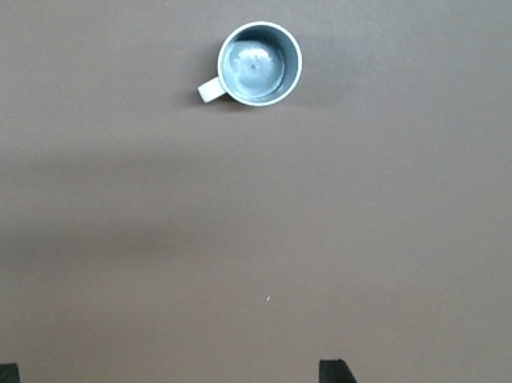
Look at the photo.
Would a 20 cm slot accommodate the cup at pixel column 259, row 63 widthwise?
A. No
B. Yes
B
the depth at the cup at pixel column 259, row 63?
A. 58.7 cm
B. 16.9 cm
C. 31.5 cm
A
